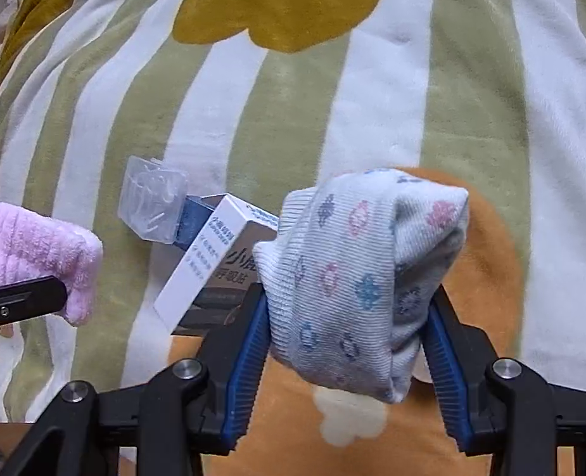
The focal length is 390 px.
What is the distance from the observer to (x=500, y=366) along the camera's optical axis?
0.071 m

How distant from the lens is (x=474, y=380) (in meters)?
0.071

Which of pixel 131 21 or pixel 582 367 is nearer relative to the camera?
pixel 582 367

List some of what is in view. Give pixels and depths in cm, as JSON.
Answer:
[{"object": "pink sock", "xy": [33, 257], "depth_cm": 16.8}]

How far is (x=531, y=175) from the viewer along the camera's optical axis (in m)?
0.201

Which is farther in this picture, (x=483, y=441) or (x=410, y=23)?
(x=410, y=23)

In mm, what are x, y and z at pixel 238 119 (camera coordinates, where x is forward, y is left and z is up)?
(287, 43, 90)

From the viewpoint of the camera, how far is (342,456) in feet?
0.651

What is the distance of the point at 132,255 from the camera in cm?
31.1

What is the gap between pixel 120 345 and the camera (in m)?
0.293

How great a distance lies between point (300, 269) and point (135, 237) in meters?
0.247

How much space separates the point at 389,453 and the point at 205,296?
0.135m

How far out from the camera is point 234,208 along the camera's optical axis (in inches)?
8.13

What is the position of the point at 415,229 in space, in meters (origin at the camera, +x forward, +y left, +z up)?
(0.093, -0.030, 0.002)

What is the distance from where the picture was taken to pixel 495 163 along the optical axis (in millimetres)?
211

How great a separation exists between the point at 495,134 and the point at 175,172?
22.5cm

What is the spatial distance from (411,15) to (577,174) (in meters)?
0.179

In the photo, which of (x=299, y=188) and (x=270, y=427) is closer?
(x=270, y=427)
